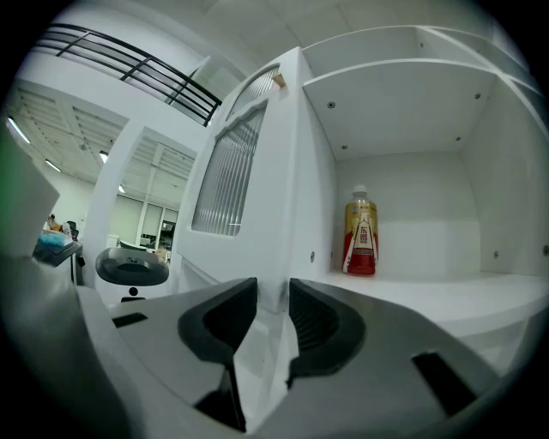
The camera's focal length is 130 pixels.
[request] Camera-wise, the point at (291, 213) or the point at (215, 238), which is closer?
[reply] The point at (291, 213)
[request] Relative to the camera, is the point at (289, 206) nearer than the point at (215, 258)?
[reply] Yep
[request] What's the camera depth reading for the point at (225, 151)?
[reply] 24.3 centimetres
